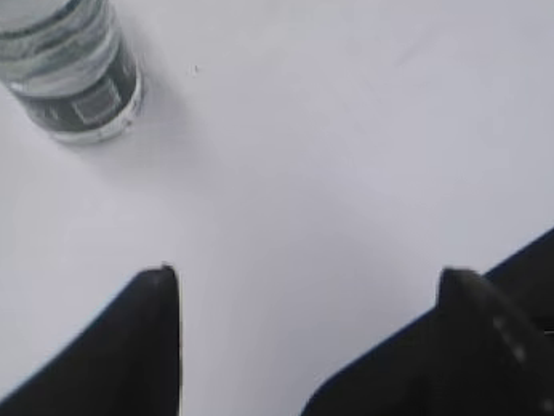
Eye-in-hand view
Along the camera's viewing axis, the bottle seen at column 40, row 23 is 11.5 inches out.
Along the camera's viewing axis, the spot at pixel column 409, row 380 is 14.9 inches out.
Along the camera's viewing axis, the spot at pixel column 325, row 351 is 15.2 inches out.
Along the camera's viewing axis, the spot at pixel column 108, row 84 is 13.7 inches out.
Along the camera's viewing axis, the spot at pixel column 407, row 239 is 15.7 inches out.
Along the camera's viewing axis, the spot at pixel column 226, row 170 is 16.0 inches out.
